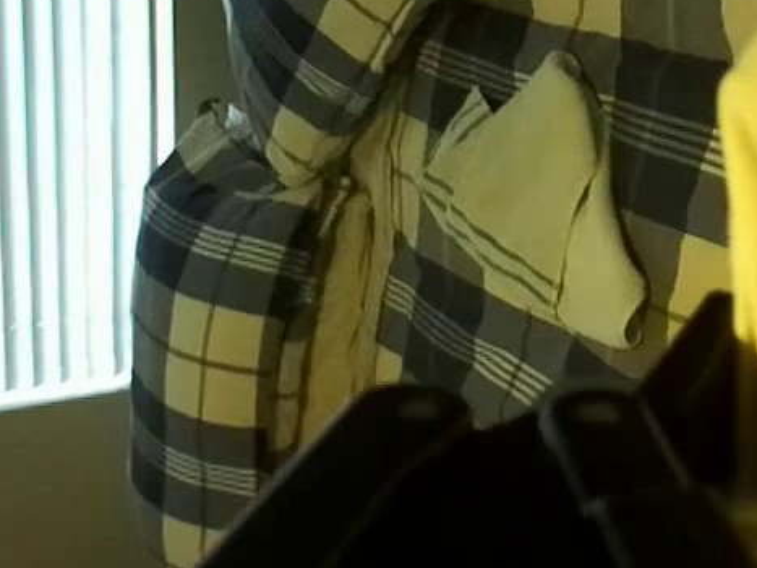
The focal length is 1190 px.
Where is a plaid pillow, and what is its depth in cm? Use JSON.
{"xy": [232, 226], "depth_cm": 146.8}
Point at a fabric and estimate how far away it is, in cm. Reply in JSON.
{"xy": [521, 161], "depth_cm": 116.7}
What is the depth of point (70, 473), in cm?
185.6
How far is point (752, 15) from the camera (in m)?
0.958
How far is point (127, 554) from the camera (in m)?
1.941
